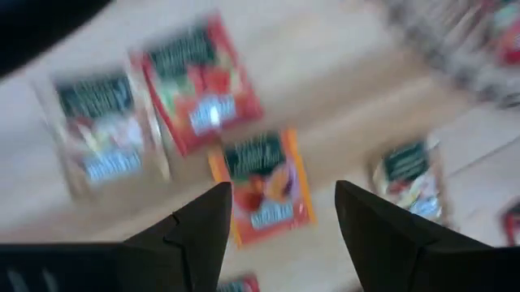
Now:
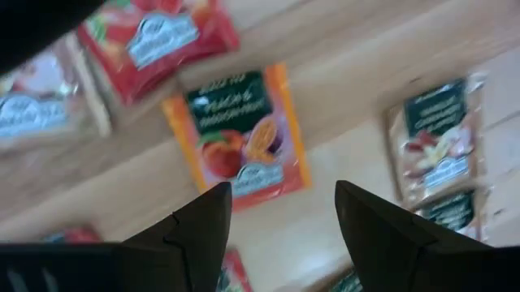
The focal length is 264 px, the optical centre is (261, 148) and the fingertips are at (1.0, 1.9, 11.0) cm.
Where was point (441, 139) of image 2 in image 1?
[412, 185]
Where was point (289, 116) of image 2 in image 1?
[298, 166]
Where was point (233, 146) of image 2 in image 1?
[256, 187]
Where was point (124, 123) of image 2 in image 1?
[179, 171]
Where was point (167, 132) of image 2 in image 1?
[209, 177]
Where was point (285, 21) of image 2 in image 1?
[295, 99]
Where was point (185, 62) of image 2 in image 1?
[226, 127]
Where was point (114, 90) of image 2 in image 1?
[175, 146]
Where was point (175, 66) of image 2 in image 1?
[218, 131]
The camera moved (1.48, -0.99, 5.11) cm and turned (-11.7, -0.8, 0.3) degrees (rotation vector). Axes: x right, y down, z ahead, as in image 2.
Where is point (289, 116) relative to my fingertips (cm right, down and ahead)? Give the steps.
Match in image 1: (298, 166)
Lens distortion: small
Corrected for the turn = (298, 166) rotated by (11.7, 0.8, -0.3) degrees = (302, 112)
Parallax in x = 302 − 289 = 13 px
Pixels from centre = 302 − 261 = 41 px
Depth = (focal length × move right − pixels from centre × move ahead) / parallax = (264 × 1.48 − 41 × 5.11) / 13 = (390.72 − 209.51) / 13 = 181.21 / 13 = 13.9 cm
Right of the camera = (x − centre x) × depth / focal length = (289 − 261) × 13.9 / 264 = 1.5 cm
Down from the camera = (y − centre y) × depth / focal length = (116 − 148) × 13.9 / 264 = -1.7 cm
From the fingertips = (right, down, depth) − fingertips = (1.5, -1.7, 13.9) − (1.0, 1.9, 11.0) = (0.5, -3.6, 2.9) cm
Between the fingers? no
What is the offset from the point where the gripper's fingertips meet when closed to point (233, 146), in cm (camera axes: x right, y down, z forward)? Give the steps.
Match in image 1: (256, 187)
Lens distortion: small
Corrected for the turn = (256, 187) rotated by (11.7, 0.8, -0.3) degrees = (260, 133)
Parallax in x = 260 − 233 = 27 px
Pixels from centre = 260 − 261 = -1 px
Depth = (focal length × move right − pixels from centre × move ahead) / parallax = (264 × 1.48 − (-1) × 5.11) / 27 = (390.72 − (-5.11)) / 27 = 395.83 / 27 = 14.7 cm
Right of the camera = (x − centre x) × depth / focal length = (233 − 261) × 14.7 / 264 = -1.6 cm
Down from the camera = (y − centre y) × depth / focal length = (146 − 148) × 14.7 / 264 = -0.1 cm
From the fingertips = (right, down, depth) − fingertips = (-1.6, -0.1, 14.7) − (1.0, 1.9, 11.0) = (-2.6, -2.0, 3.7) cm
Between the fingers? no
